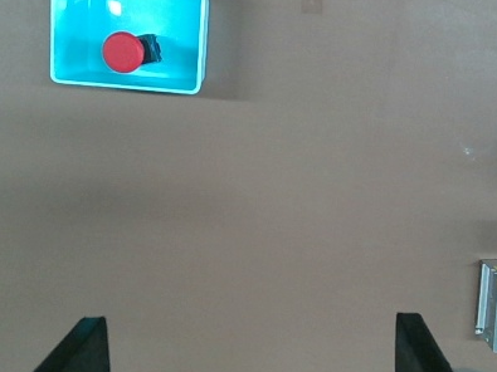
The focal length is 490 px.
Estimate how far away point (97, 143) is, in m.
0.55
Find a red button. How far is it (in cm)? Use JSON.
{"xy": [123, 49], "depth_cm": 45.9}
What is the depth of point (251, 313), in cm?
59.1
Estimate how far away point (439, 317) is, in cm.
59.6
